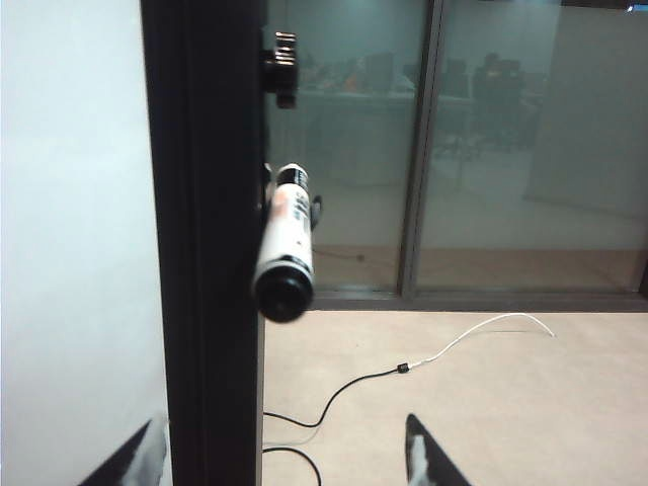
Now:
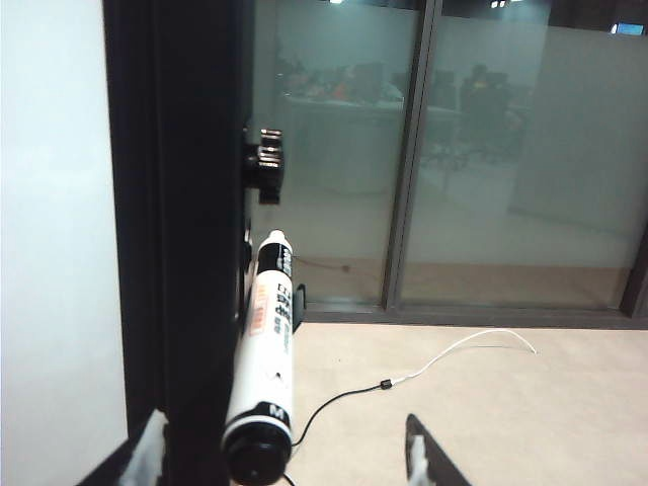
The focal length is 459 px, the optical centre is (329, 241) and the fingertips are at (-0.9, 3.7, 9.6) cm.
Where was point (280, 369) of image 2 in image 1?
[300, 240]
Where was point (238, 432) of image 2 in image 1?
[267, 274]
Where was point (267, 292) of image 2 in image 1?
[287, 196]
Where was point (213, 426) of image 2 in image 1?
[242, 312]
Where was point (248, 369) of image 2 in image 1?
[273, 238]
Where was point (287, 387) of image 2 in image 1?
[307, 252]
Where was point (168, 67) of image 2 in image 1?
out of view
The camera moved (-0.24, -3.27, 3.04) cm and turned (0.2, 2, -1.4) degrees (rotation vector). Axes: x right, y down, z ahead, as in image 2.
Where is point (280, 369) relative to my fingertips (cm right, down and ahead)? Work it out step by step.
Match in image 1: (300, 240)
Lens distortion: small
Without the rotation = (300, 240) rotated by (-0.2, -2, 1.4) degrees = (284, 241)
Disparity in y = 241 - 369 = -128 px
Pixels from centre = 241 - 241 = 0 px
Depth = (focal length * move down - pixels from centre * move ahead) / disparity = (459 * (-3.27) - 0 * 3.04) / (-128) = (-1500.93 - 0) / (-128) = -1500.93 / (-128) = 11.7 cm
Right of the camera = (x - centre x) * depth / focal length = (280 - 329) * 11.7 / 459 = -1.2 cm
Down from the camera = (y - centre y) * depth / focal length = (369 - 241) * 11.7 / 459 = 3.3 cm
Offset = (right, down, depth) - fingertips = (-1.2, 3.3, 11.7) - (-0.9, 3.7, 9.6) = (-0.3, -0.4, 2.1) cm
If I closed now, would that point be between the fingertips? no
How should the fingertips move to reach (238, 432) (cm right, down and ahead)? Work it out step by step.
Match in image 1: (267, 274)
Lens distortion: small
Without the rotation = (267, 274) rotated by (-0.2, -2, 1.4) degrees = (250, 274)
Disparity in y = 274 - 432 = -158 px
Pixels from centre = 274 - 241 = 33 px
Depth = (focal length * move down - pixels from centre * move ahead) / disparity = (459 * (-3.27) - 33 * 3.04) / (-158) = (-1500.93 - 100.32) / (-158) = -1601.25 / (-158) = 10.1 cm
Right of the camera = (x - centre x) * depth / focal length = (238 - 329) * 10.1 / 459 = -2.0 cm
Down from the camera = (y - centre y) * depth / focal length = (432 - 241) * 10.1 / 459 = 4.2 cm
Offset = (right, down, depth) - fingertips = (-2.0, 4.2, 10.1) - (-0.9, 3.7, 9.6) = (-1.1, 0.5, 0.5) cm
If I closed now, would that point be between the fingertips? yes
